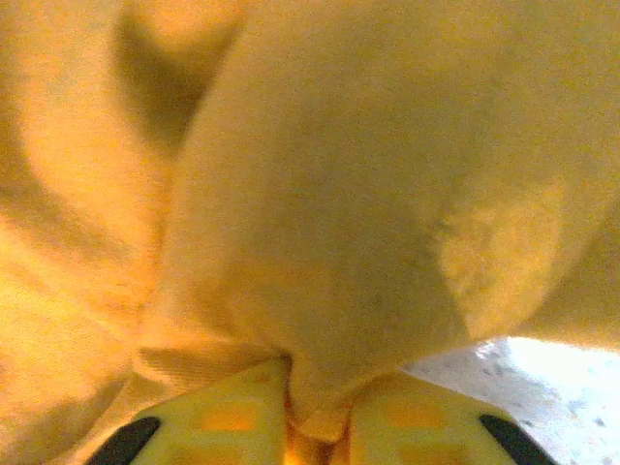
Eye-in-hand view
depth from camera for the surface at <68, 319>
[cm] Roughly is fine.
11 cm.

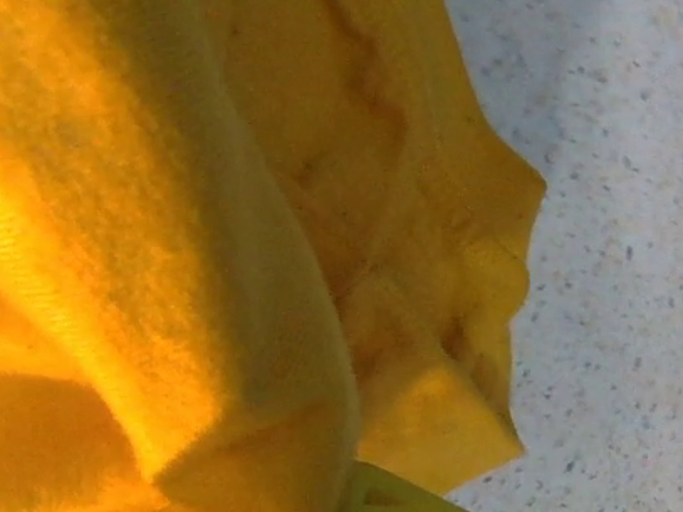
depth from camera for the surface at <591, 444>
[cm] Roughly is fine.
22 cm.

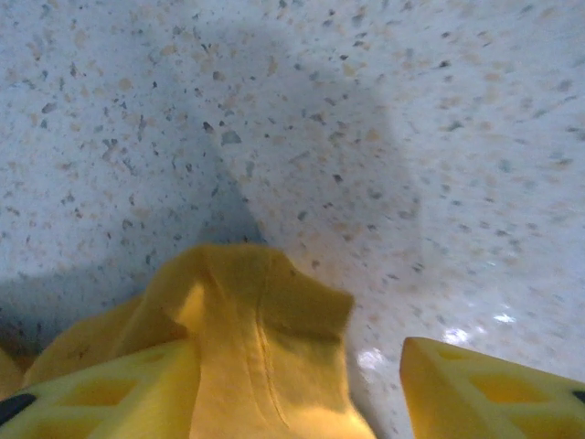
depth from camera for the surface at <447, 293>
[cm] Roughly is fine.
11 cm.

